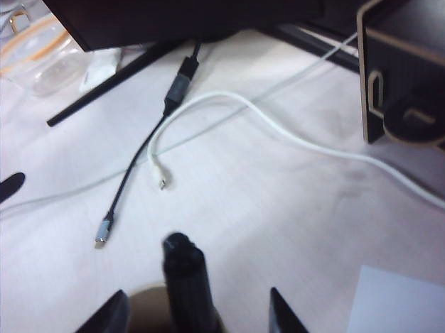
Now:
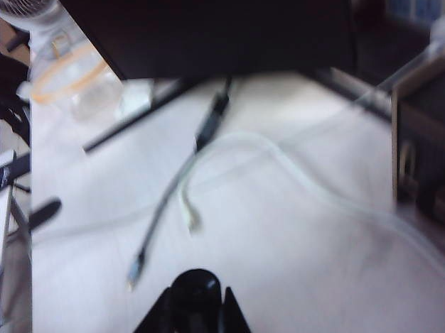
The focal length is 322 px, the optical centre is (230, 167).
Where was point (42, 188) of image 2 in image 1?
[4, 164]
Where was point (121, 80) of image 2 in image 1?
[86, 52]
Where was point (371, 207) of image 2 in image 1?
[342, 149]
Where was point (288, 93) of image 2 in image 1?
[258, 54]
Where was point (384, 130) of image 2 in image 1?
[353, 80]
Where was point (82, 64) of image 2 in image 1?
[43, 37]
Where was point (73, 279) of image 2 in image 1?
[39, 247]
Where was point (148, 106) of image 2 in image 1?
[115, 76]
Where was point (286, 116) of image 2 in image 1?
[256, 76]
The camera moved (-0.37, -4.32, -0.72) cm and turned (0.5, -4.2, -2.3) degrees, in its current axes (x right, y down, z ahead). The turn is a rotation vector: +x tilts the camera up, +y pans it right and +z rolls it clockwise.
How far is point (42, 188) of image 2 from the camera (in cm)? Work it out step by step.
Same point in image 1: (4, 164)
Lens distortion: small
With the camera's turn undone = (4, 164) rotated by (-0.5, 4.2, 2.3) degrees = (38, 159)
Disparity in y = 159 - 188 = -29 px
Pixels from centre = 159 - 167 = -8 px
Depth = (focal length * move down - pixels from centre * move ahead) / disparity = (322 * (-4.32) - (-8) * (-0.72)) / (-29) = (-1391.04 - 5.76) / (-29) = -1396.8 / (-29) = 48.2 cm
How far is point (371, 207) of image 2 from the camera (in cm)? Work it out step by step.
Same point in image 1: (342, 149)
Lens distortion: small
With the camera's turn undone = (342, 149) rotated by (-0.5, 4.2, 2.3) degrees = (370, 156)
Disparity in y = 156 - 207 = -51 px
Pixels from centre = 156 - 167 = -11 px
Depth = (focal length * move down - pixels from centre * move ahead) / disparity = (322 * (-4.32) - (-11) * (-0.72)) / (-51) = (-1391.04 - 7.92) / (-51) = -1398.96 / (-51) = 27.4 cm
